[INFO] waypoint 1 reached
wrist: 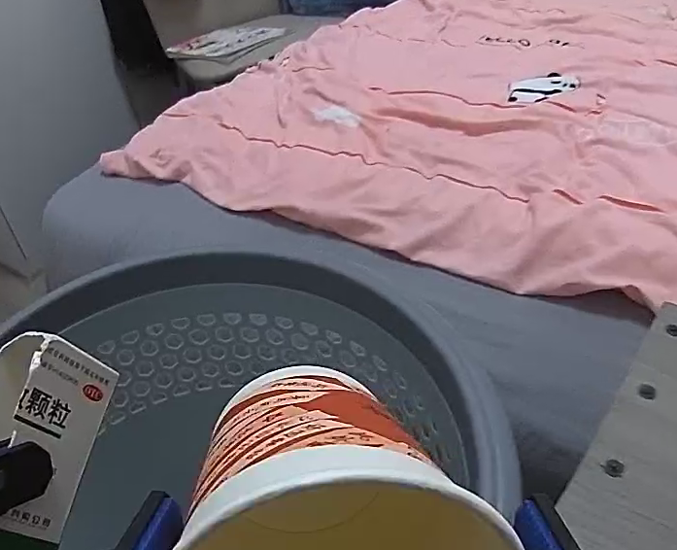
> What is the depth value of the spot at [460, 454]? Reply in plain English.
Its depth is about 21.0 centimetres.
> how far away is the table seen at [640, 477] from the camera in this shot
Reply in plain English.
I'd estimate 19.1 centimetres.
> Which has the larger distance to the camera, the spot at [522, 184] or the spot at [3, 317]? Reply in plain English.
Probably the spot at [3, 317].
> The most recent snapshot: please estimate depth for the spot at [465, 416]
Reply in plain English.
About 20.1 centimetres from the camera.
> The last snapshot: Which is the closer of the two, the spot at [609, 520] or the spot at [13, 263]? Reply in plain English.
The spot at [609, 520] is in front.
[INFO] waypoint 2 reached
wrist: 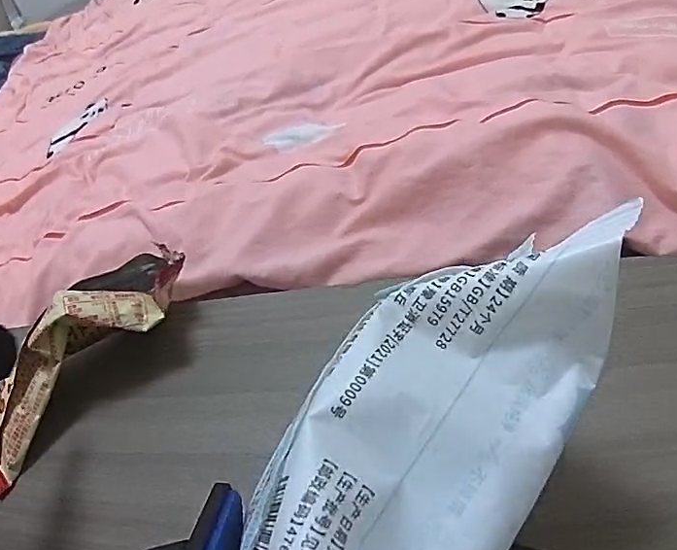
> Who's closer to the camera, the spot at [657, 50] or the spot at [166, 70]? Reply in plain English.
I'd say the spot at [657, 50].
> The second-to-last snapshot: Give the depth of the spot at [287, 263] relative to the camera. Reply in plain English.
It's 28.2 centimetres away.
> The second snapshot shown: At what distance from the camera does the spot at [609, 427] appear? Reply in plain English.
It's roughly 14.9 centimetres from the lens.
